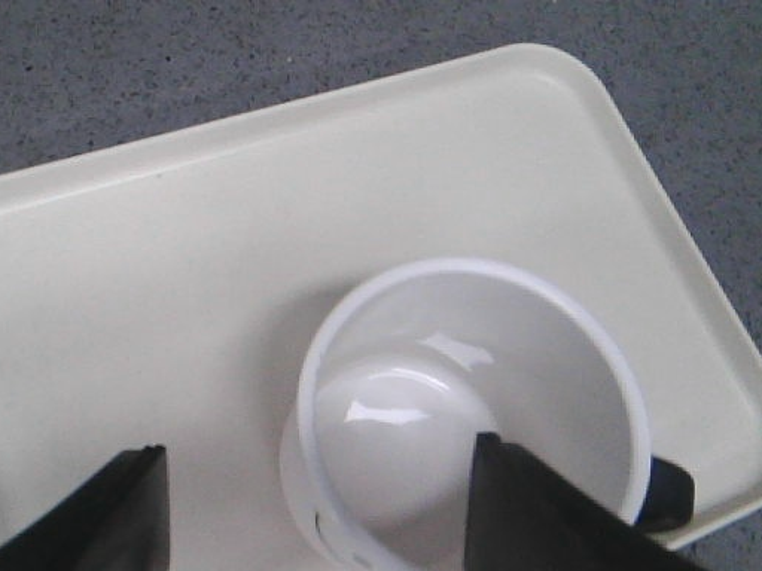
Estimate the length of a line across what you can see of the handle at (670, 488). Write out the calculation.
Physical size ≈ 2.6 cm
Edge pixels: (660, 531), (677, 465)
Size in pixels = sqrt((677 - 660)^2 + (531 - 465)^2) = 68 px
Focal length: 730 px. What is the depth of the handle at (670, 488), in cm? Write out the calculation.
Distance from the camera = focal length * physical size / size in pixels = 730 * 2.6 / 68 = 27.9 cm
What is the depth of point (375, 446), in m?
0.27
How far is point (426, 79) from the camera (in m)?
0.32
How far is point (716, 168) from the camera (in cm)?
34.0
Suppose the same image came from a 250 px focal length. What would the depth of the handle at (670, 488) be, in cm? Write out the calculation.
Distance from the camera = focal length * physical size / size in pixels = 250 * 2.6 / 68 = 9.6 cm
